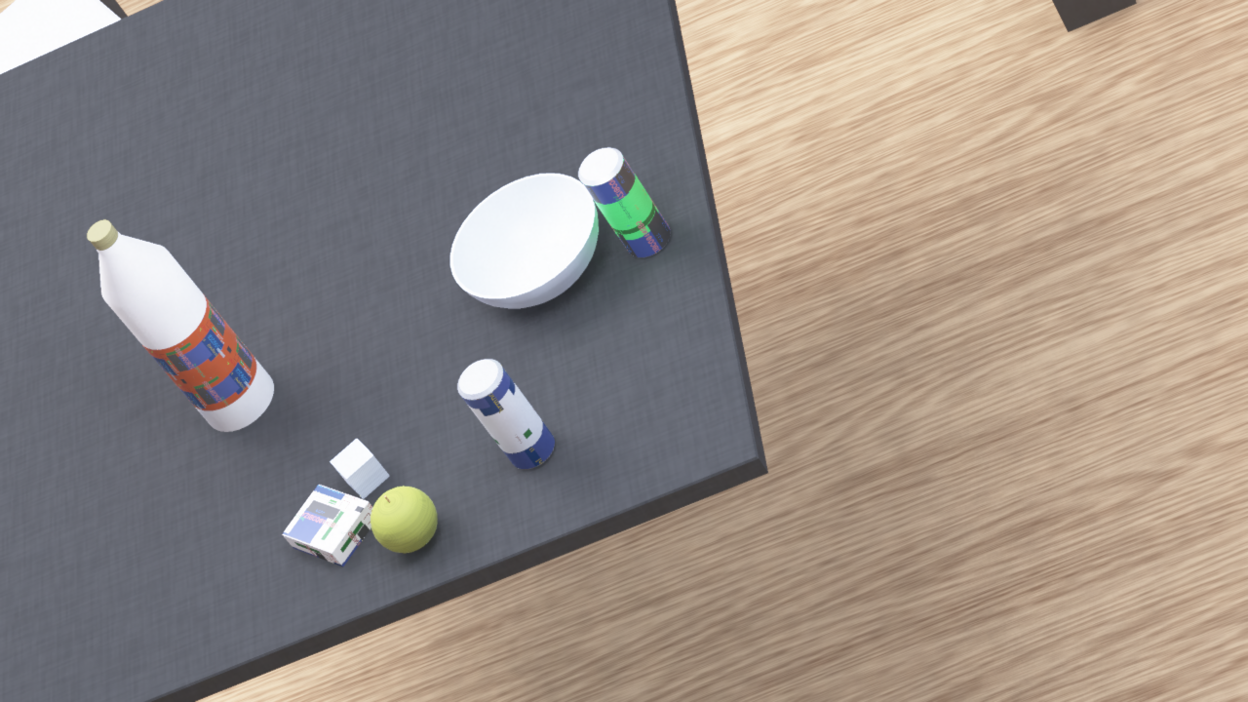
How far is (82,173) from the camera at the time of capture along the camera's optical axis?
4.42m

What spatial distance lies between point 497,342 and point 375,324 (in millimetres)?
180

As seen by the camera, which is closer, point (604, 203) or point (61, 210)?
point (604, 203)

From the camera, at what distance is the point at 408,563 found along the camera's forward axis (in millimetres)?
3744

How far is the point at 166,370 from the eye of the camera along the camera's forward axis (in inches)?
154.93

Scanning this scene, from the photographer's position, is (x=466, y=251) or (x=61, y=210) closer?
(x=466, y=251)

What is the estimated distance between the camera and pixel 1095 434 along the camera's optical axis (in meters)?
4.52

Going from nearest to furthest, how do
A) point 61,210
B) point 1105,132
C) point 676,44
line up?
point 676,44
point 61,210
point 1105,132

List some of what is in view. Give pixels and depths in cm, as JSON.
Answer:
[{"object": "bottle", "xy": [180, 330], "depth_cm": 387.7}, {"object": "box", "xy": [330, 526], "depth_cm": 379.0}]

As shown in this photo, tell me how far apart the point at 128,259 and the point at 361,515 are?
0.38 metres

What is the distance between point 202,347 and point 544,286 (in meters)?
0.39

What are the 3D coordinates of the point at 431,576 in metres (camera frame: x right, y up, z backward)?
(-0.204, -0.239, -3.717)

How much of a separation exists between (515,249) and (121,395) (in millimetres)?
519

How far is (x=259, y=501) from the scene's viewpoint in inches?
153.71

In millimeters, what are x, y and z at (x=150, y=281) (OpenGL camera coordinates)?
(-516, 76, -3832)

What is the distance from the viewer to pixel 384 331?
3.99 m

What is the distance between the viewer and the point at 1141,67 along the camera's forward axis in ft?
16.05

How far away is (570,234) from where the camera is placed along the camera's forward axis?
3947mm
